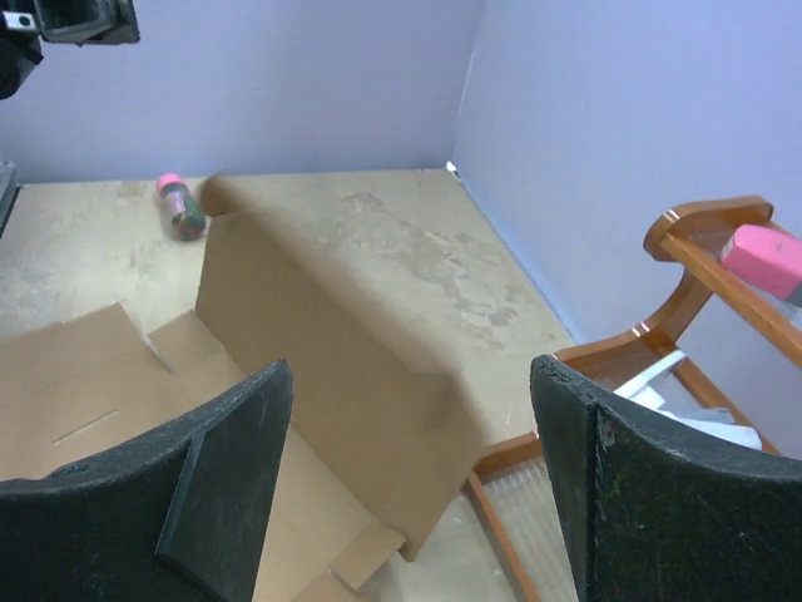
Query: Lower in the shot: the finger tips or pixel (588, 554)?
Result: Pixel (588, 554).
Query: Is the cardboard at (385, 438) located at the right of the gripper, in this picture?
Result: no
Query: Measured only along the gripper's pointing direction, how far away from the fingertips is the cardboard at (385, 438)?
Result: 0.095 meters.
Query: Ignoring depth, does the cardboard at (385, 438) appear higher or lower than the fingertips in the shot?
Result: Lower.
